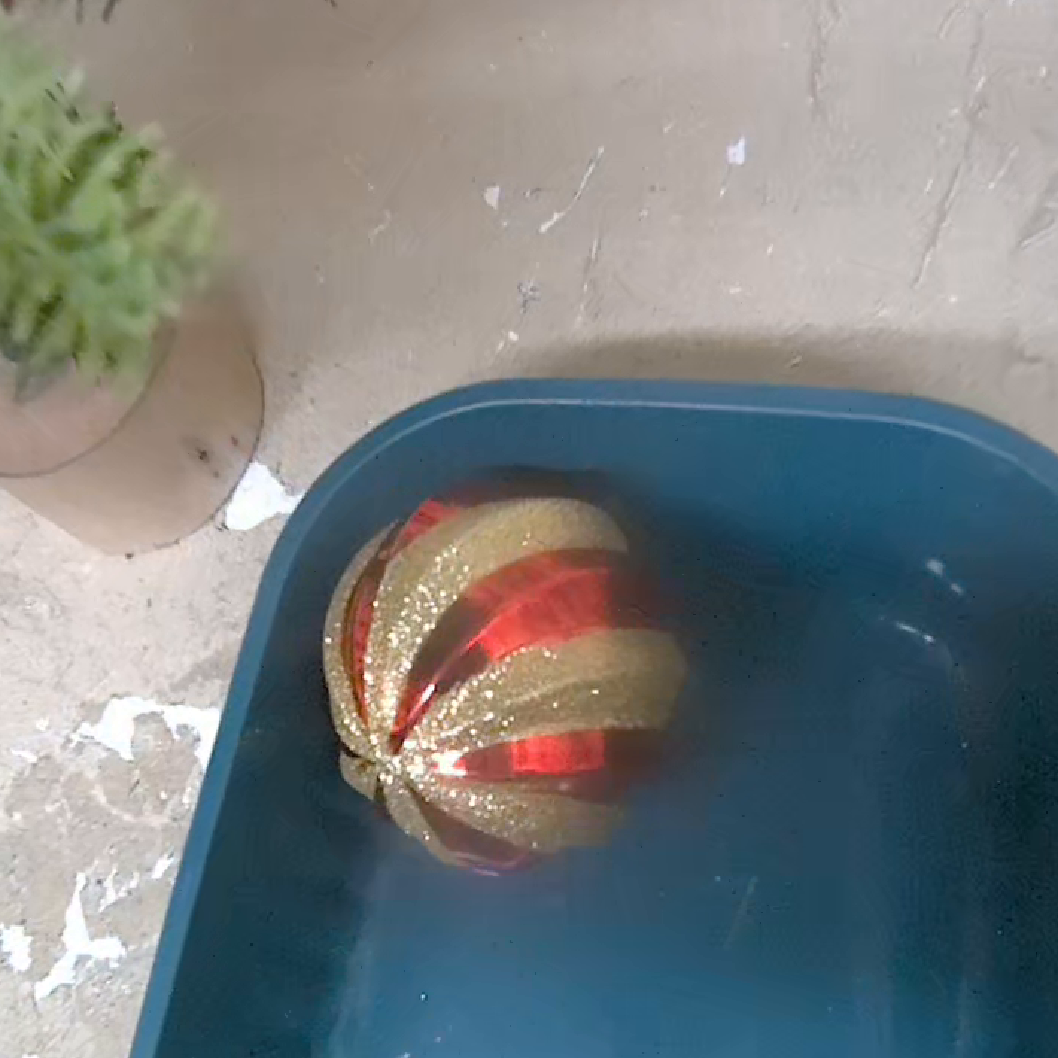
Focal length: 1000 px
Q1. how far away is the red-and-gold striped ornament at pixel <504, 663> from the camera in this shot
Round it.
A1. 18 centimeters.

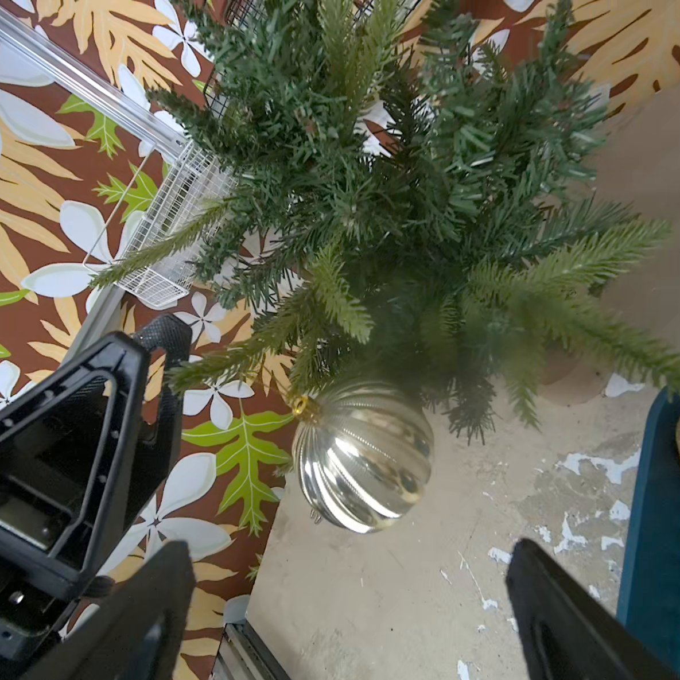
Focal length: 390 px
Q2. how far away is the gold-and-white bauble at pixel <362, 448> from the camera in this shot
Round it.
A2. 18 centimeters.

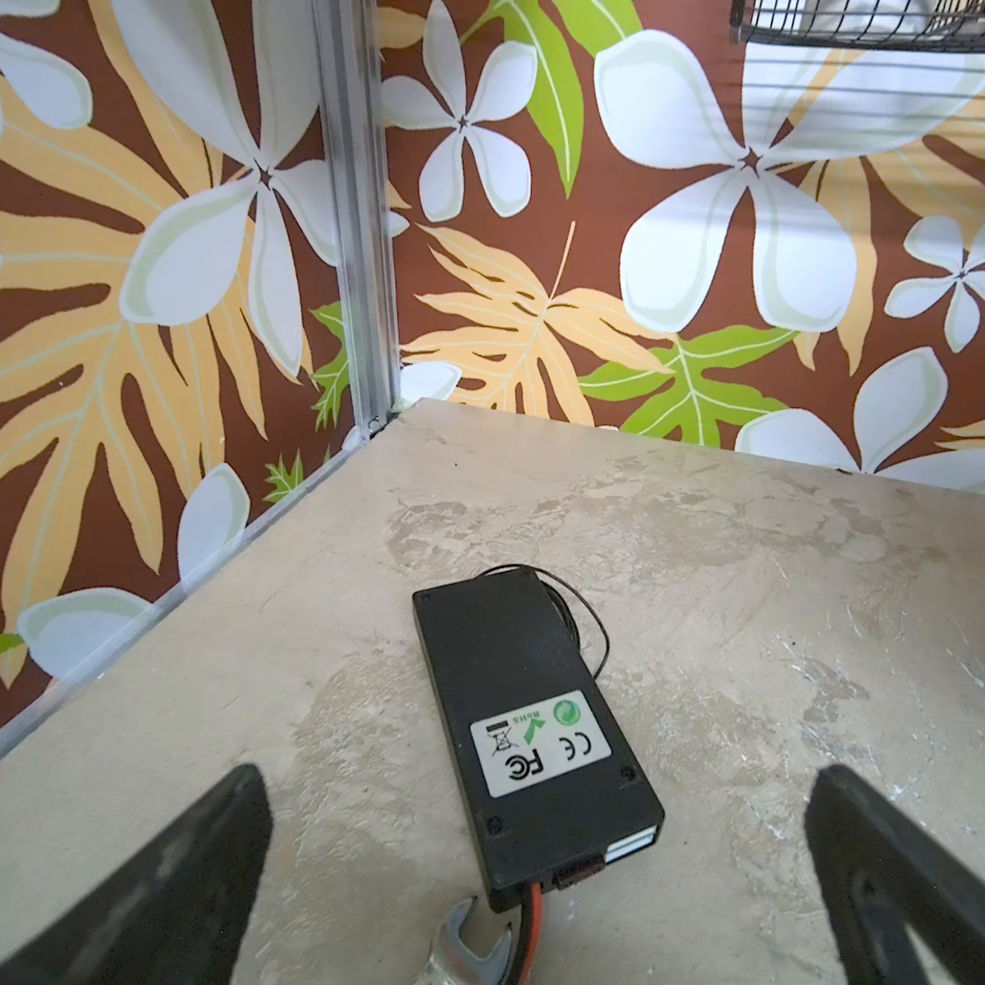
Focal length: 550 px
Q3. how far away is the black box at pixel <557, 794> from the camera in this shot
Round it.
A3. 20 centimeters.

